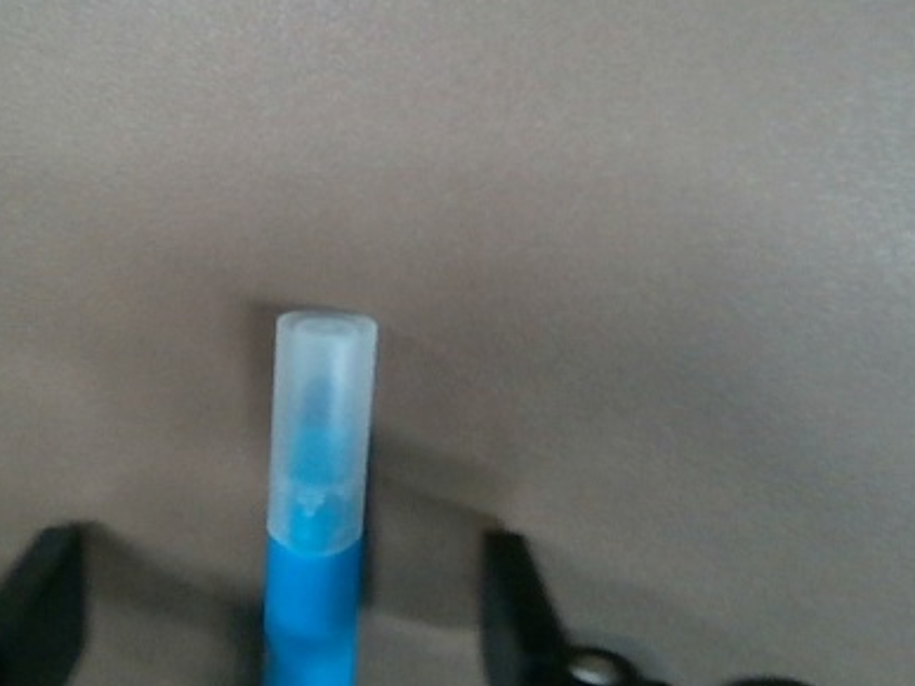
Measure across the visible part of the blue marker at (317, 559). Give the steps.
Real span ≈ 1.5 cm
Endpoints: (268, 557), (362, 561)
Apparent span = sqrt((362 - 268)^2 + (561 - 557)^2) = 94 px
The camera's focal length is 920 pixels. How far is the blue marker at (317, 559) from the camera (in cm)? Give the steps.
Distance from the camera = focal length * real span / apparent span = 920 * 1.5 / 94 = 14.7 cm
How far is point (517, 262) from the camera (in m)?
0.143
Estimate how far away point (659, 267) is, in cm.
14.3
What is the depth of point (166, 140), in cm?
14.1
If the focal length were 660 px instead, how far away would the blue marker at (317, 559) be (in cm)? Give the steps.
Distance from the camera = focal length * real span / apparent span = 660 * 1.5 / 94 = 10.5 cm
